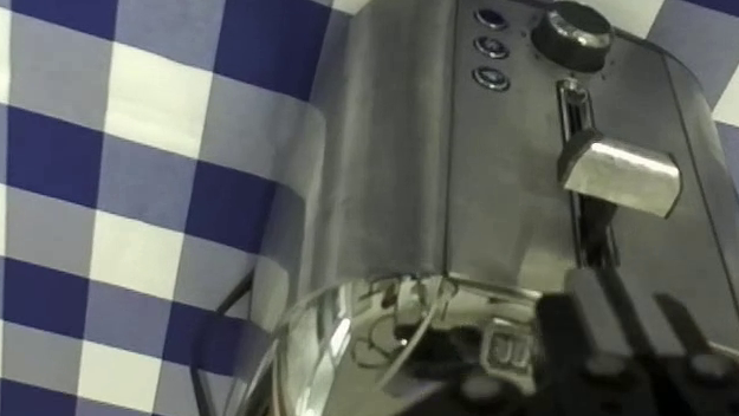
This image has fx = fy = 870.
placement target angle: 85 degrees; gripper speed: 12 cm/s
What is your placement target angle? The placement target angle is 85 degrees.
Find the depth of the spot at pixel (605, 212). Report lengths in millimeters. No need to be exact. approx. 213 millimetres
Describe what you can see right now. A shiny metal toaster is in view, with a dial, three small buttons and a lever on its side. It sits on a checkered cloth, and a dark cord runs beside it. Dark, blurry parts of the gripper show at the lower right.
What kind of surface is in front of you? A blue and white checkered tablecloth
